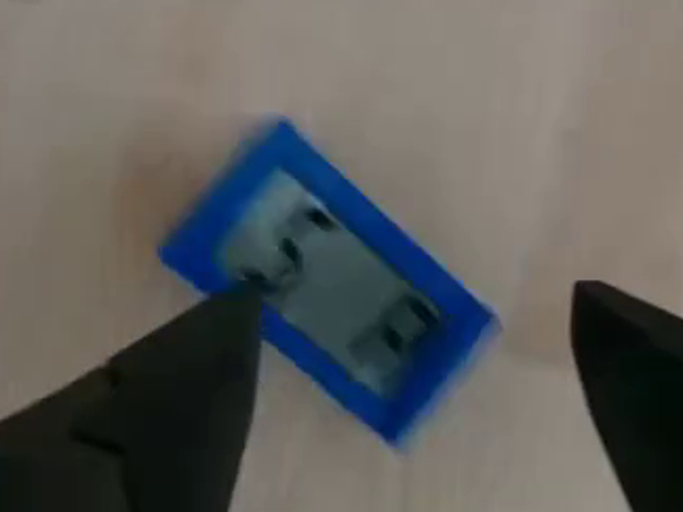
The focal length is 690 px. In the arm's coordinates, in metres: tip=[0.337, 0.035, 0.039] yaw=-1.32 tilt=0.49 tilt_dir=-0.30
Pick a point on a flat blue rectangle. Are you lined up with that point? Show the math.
Flat blue rectangle: at (327, 281)
Going straight down, the gripper lands at: (362, 292)
Offset right in the picture ≈ -0.008 m
Offset up in the picture ≈ 0.003 m
Picture right, in the arm's axes = (cos(yaw), sin(yaw)) = (cos(-1.32), sin(-1.32)) = (0.248, -0.969)
Picture up, in the arm's axes = (-sin(yaw), cos(yaw)) = (0.969, 0.248)
Move = offset right × picture right + offset up × picture up = -0.008 × (0.248, -0.969) + 0.003 × (0.969, 0.248) = (0.001, 0.008) m
Goal = tip + move = (0.337, 0.035) + (0.001, 0.008) = (0.338, 0.043) m
Length of the move = √(0.001² + 0.008²) = 0.008 m
Lined up (within 0.02 m)? 0.008 < 0.02, so yes
